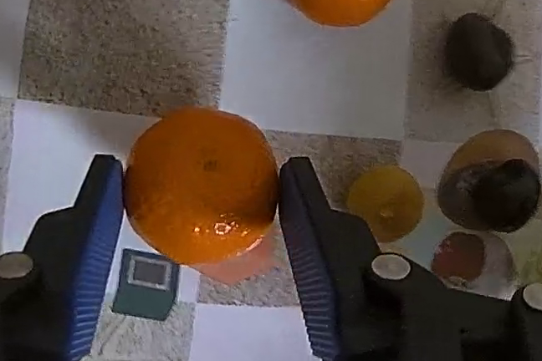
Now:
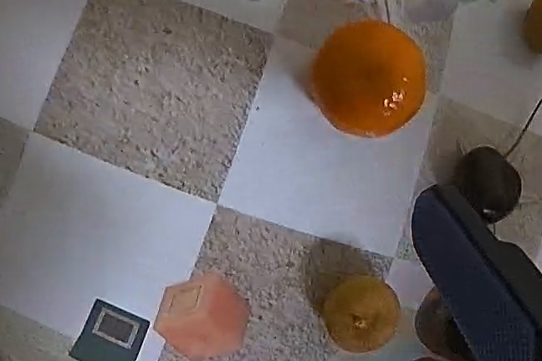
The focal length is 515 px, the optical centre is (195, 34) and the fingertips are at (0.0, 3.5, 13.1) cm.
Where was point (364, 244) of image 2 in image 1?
[371, 133]
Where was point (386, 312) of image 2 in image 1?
[408, 196]
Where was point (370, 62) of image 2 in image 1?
out of view
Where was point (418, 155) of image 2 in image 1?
[405, 34]
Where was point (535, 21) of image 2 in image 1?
out of view
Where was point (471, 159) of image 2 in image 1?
[459, 27]
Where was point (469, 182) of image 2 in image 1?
[462, 51]
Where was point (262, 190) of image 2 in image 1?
[258, 101]
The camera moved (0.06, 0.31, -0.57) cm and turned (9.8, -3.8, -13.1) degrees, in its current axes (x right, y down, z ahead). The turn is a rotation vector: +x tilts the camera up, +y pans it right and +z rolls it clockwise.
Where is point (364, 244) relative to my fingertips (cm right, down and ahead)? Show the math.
Match in image 1: (371, 133)
Lens distortion: too large to triangulate
Estimated depth: about 16.1 cm
Right of the camera: about 5.9 cm
Down from the camera: about 7.3 cm
Offset = (right, down, depth) - fingertips = (5.9, 7.3, 16.1) - (0.0, 3.5, 13.1) = (5.9, 3.8, 3.0) cm
Would the fingertips close on that exact spot? no
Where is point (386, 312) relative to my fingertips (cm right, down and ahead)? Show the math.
Match in image 1: (408, 196)
Lens distortion: too large to triangulate
Estimated depth: about 13.7 cm
Right of the camera: about 6.0 cm
Down from the camera: about 8.7 cm
Offset = (right, down, depth) - fingertips = (6.0, 8.7, 13.7) - (0.0, 3.5, 13.1) = (6.0, 5.2, 0.6) cm
Would the fingertips close on that exact spot? no
